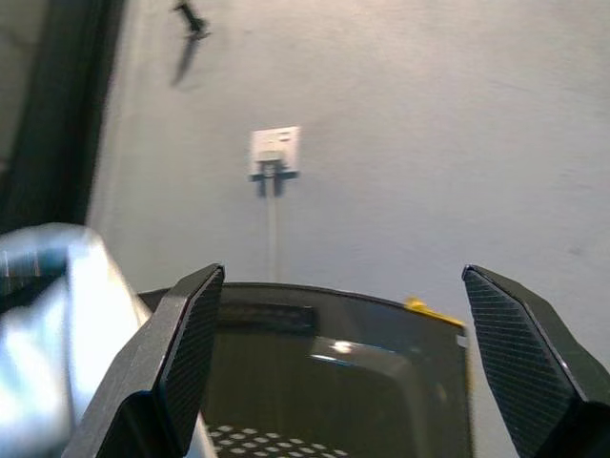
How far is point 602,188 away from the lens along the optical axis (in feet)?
1.678

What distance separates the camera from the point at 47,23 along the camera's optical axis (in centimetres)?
76.0

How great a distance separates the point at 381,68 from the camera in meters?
0.653

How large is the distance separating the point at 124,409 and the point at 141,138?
2.559 feet

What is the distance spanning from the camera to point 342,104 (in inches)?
25.53

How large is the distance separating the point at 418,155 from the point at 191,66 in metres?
0.500

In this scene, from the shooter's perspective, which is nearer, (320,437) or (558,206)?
(320,437)

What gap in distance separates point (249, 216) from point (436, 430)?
402 millimetres

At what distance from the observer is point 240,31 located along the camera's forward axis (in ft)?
2.536

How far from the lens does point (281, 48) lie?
0.727 meters

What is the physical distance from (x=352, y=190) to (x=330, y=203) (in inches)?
1.55

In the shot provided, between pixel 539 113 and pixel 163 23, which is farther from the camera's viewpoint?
pixel 163 23

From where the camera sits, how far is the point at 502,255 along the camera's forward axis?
1.697ft

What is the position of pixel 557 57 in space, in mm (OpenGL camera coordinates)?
(383, 254, -584)

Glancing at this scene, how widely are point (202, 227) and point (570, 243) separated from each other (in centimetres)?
53.2

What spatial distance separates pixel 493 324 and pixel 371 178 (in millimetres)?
509

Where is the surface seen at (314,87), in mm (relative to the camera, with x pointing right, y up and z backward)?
(16, 240, -674)

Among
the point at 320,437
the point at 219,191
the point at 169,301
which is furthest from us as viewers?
the point at 219,191

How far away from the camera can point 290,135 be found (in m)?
0.652

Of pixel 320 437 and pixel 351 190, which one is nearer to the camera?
pixel 320 437

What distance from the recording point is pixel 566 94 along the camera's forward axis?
0.562 m

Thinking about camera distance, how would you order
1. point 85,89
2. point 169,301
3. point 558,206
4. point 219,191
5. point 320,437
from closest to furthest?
point 169,301 → point 320,437 → point 558,206 → point 219,191 → point 85,89

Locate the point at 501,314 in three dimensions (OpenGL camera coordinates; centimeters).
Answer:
(4.7, -2.1, -9.2)
